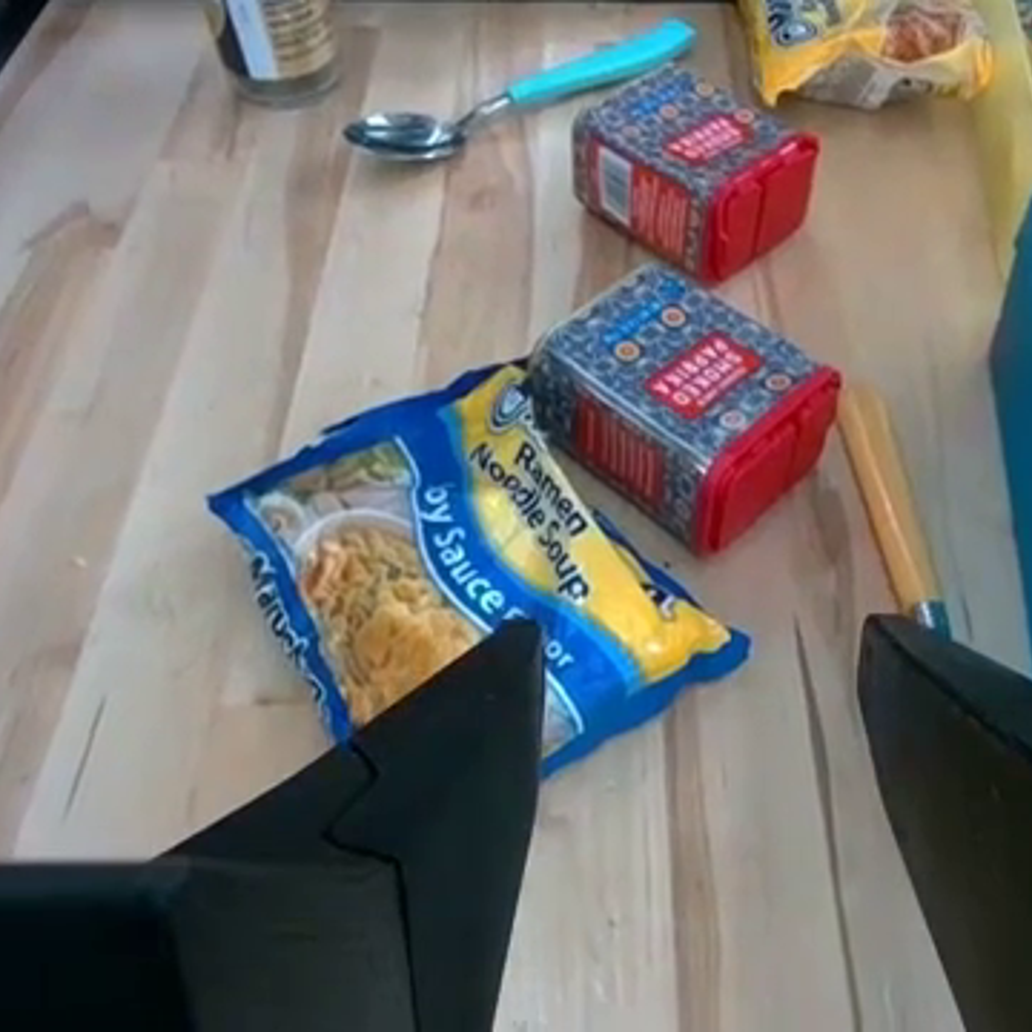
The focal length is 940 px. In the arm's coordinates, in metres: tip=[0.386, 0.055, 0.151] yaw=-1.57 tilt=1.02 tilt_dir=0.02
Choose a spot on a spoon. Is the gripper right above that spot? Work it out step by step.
Spoon: at (399, 133)
Where the gripper would land: (696, 974)
Gap right in the picture ≈ -0.124 m
Gap up in the picture ≈ 0.342 m
Picture right, in the arm's axes = (cos(yaw), sin(yaw)) = (cos(-1.57), sin(-1.57)) = (0.001, -1.000)
Picture up, in the arm's axes = (-sin(yaw), cos(yaw)) = (1.000, 0.001)
Move = gap right * picture right + gap up * picture up = -0.124 * (0.001, -1.000) + 0.342 * (1.000, 0.001) = (0.342, 0.124) m
New position = tip + move = (0.386, 0.055) + (0.342, 0.124) = (0.728, 0.179) m
Distance to move = sqrt(0.342^2 + 0.124^2) = 0.364 m
Lined up (within 0.02 m)? 0.364 >= 0.02, so no
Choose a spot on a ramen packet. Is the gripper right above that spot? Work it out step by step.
Ramen packet: at (419, 531)
Where the gripper would land: (696, 974)
Gap right in the picture ≈ -0.079 m
Gap up in the picture ≈ 0.113 m
Picture right, in the arm's axes = (cos(yaw), sin(yaw)) = (cos(-1.57), sin(-1.57)) = (0.001, -1.000)
Picture up, in the arm's axes = (-sin(yaw), cos(yaw)) = (1.000, 0.001)
Move = gap right * picture right + gap up * picture up = -0.079 * (0.001, -1.000) + 0.113 * (1.000, 0.001) = (0.113, 0.079) m
New position = tip + move = (0.386, 0.055) + (0.113, 0.079) = (0.499, 0.134) m
Distance to move = sqrt(0.113^2 + 0.079^2) = 0.138 m
Lined up (within 0.02 m)? 0.138 >= 0.02, so no
